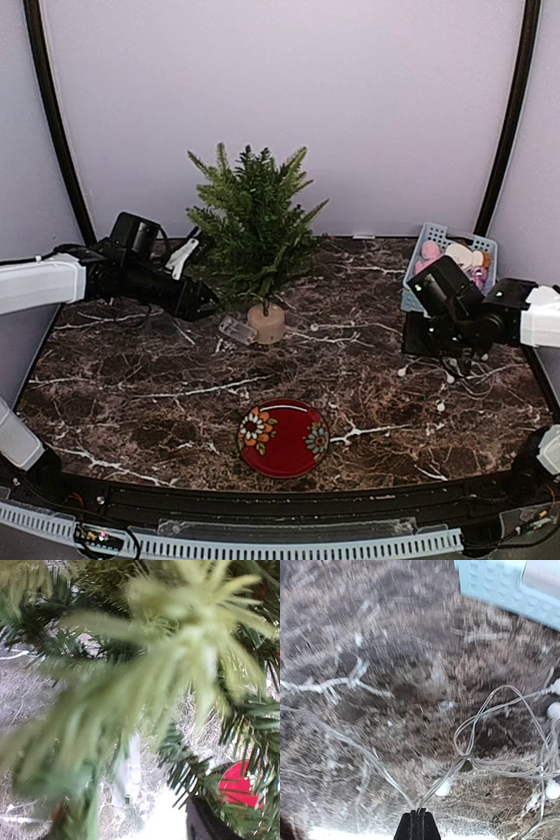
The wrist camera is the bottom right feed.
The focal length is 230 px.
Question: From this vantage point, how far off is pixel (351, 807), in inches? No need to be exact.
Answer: Depth: 8 in.

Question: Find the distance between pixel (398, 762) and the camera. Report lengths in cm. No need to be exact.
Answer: It's roughly 21 cm from the lens.

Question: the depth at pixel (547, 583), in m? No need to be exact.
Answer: Roughly 0.14 m from the viewpoint.

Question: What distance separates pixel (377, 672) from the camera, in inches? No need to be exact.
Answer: It's about 9 in away.

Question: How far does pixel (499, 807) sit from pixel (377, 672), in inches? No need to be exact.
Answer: Straight line: 7 in.

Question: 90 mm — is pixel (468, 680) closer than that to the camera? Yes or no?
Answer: no

